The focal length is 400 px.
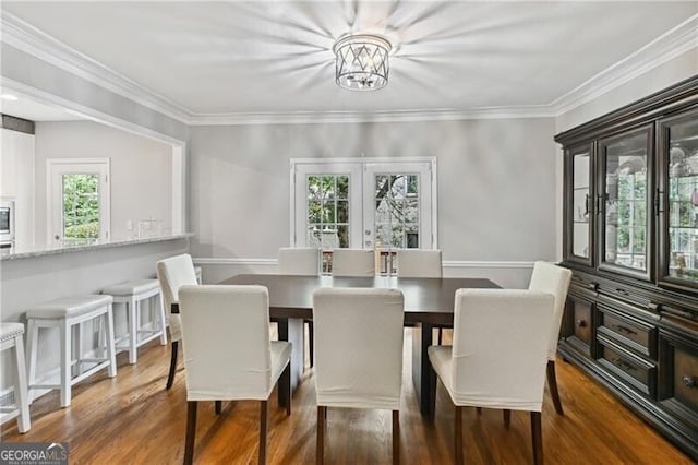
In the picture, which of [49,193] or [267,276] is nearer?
[267,276]

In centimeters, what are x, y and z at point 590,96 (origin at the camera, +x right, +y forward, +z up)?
(230, 382, 129)

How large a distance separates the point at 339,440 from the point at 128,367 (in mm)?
2129

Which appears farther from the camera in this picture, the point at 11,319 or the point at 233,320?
the point at 11,319

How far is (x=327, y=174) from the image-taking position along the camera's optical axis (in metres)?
4.80

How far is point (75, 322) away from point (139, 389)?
2.23 ft

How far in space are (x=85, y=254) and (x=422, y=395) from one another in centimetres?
290

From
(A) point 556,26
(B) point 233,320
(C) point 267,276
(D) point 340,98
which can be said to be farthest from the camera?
(D) point 340,98

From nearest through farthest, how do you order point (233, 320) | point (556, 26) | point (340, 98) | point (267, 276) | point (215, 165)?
point (233, 320) < point (556, 26) < point (267, 276) < point (340, 98) < point (215, 165)

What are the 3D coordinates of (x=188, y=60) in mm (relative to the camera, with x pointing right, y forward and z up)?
(-1241, 3100, 1325)

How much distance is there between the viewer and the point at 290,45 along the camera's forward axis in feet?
9.19

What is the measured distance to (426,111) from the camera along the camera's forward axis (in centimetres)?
457

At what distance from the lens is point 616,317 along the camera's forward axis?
2922 mm

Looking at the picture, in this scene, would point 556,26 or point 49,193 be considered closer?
point 556,26

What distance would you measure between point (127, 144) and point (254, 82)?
2439 mm

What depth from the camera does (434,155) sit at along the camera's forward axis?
4.65m

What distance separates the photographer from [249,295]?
1965 millimetres

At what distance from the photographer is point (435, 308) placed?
7.61 feet

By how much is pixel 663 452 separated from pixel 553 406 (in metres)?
0.63

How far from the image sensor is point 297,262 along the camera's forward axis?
3.84 meters

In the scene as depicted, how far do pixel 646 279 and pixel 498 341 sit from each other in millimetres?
1457

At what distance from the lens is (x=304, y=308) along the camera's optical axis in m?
2.31

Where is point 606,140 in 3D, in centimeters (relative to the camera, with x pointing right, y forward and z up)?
(200, 311, 71)
